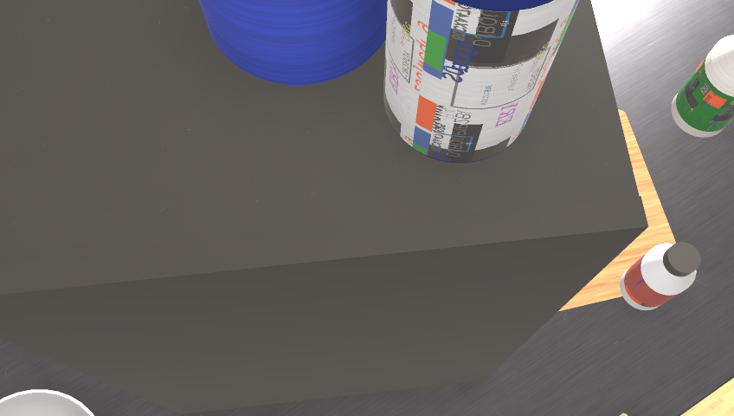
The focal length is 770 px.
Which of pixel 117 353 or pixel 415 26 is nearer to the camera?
pixel 415 26

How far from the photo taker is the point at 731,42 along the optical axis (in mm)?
774

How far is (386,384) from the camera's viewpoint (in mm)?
730

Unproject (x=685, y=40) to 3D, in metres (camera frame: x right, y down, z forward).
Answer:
(0.383, -0.201, 0.924)

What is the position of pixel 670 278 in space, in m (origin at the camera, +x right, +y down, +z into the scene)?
(0.285, 0.066, 0.724)

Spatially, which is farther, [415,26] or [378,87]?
[378,87]

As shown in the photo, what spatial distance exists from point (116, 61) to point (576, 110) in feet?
0.70

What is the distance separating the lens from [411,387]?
2.550 feet

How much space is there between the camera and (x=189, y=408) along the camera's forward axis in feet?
2.42

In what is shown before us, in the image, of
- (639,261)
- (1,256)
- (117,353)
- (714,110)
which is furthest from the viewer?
(714,110)

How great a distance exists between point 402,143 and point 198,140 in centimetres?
9.1

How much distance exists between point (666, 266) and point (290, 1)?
1.776ft

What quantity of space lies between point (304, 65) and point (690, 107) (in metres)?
0.64

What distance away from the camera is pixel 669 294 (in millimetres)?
741

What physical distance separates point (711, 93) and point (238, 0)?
65.4 centimetres

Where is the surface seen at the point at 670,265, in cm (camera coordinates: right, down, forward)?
(28.0, 5.3, 71.0)

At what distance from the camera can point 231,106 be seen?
13.74 inches

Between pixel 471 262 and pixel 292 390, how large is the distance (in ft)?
1.28

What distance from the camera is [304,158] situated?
34.0 cm

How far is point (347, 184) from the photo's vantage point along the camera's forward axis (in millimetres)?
336

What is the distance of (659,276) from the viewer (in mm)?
730

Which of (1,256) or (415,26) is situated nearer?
(415,26)

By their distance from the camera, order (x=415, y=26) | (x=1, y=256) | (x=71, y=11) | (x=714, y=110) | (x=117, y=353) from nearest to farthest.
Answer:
(x=415, y=26) → (x=1, y=256) → (x=71, y=11) → (x=117, y=353) → (x=714, y=110)
